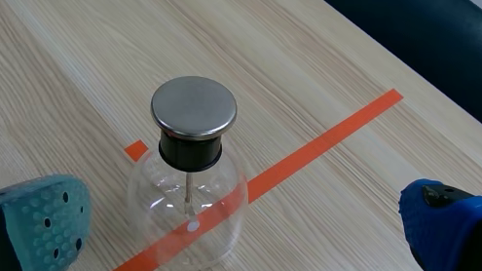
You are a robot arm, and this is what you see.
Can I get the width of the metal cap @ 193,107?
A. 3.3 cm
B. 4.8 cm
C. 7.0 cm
B

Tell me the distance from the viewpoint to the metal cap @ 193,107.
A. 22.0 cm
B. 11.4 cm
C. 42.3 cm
A

